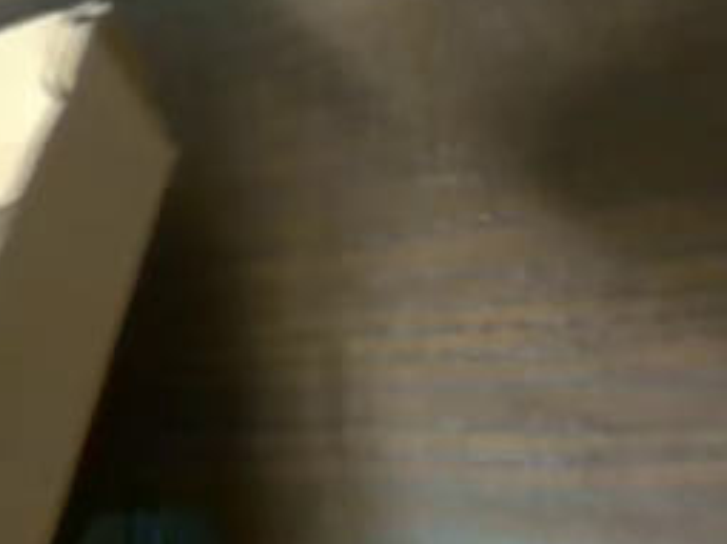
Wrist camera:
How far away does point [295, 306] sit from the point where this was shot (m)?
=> The z-distance from the camera to point [295, 306] is 0.207 m.
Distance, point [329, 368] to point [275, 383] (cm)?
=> The real-world distance between point [329, 368] and point [275, 383] is approximately 1.3 cm.
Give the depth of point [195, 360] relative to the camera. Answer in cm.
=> The range from the camera to point [195, 360] is 21.2 cm.
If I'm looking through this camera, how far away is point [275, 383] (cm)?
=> In camera coordinates, point [275, 383] has a depth of 20.6 cm.
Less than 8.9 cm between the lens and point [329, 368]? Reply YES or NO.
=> NO
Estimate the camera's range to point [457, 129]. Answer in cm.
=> The z-distance from the camera to point [457, 129] is 20.1 cm.
